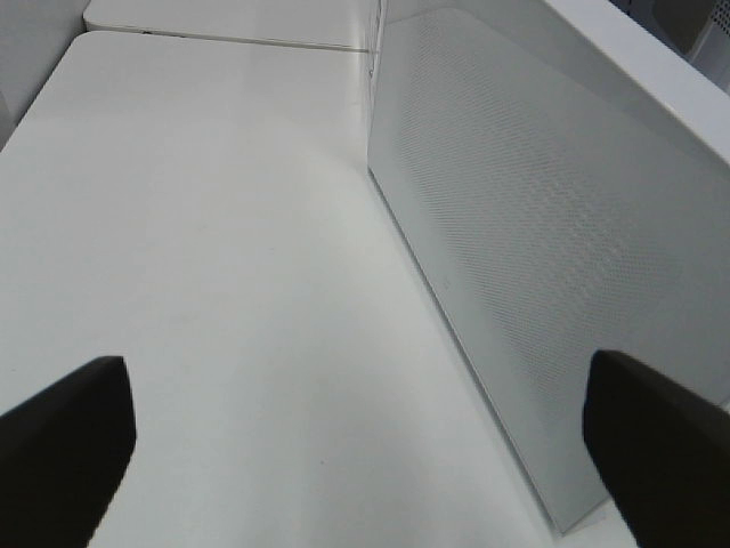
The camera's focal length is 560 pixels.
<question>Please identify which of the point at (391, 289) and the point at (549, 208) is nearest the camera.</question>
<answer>The point at (549, 208) sits closer.</answer>
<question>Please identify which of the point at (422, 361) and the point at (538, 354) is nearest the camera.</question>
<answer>The point at (538, 354) sits closer.</answer>
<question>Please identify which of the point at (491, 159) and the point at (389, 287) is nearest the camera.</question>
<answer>The point at (491, 159) sits closer.</answer>
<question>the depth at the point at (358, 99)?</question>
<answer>That's 0.627 metres.</answer>
